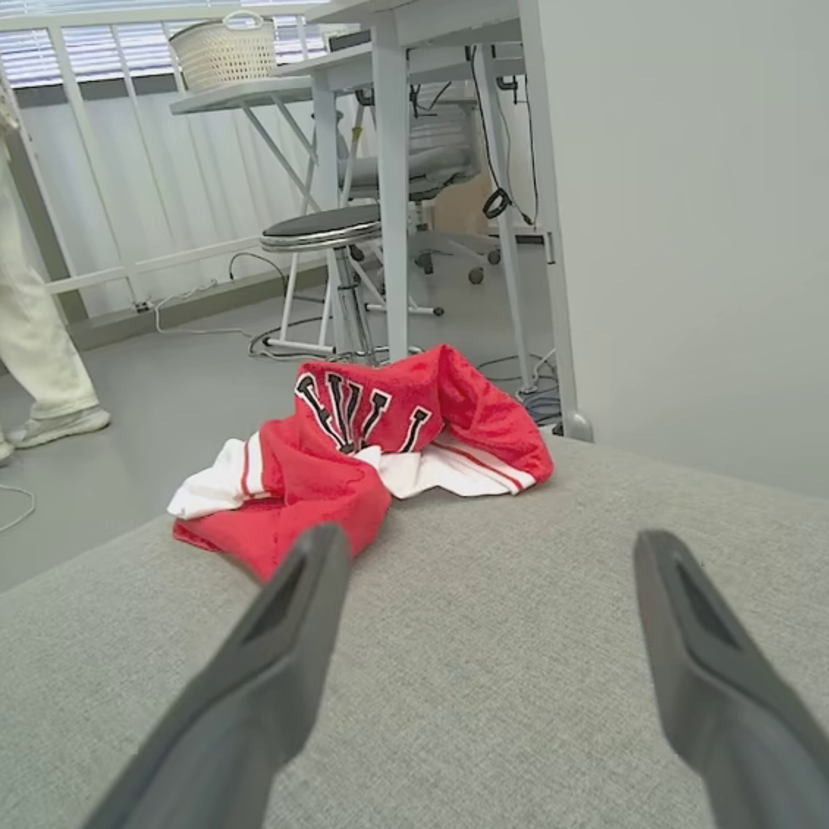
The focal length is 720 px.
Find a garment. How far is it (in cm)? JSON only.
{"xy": [404, 427], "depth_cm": 49.4}
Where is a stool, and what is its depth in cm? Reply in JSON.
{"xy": [332, 229], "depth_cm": 142.3}
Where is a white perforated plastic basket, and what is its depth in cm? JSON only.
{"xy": [222, 49], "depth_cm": 192.0}
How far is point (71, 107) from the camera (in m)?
2.640
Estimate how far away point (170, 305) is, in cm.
301.4
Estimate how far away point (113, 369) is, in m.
2.621
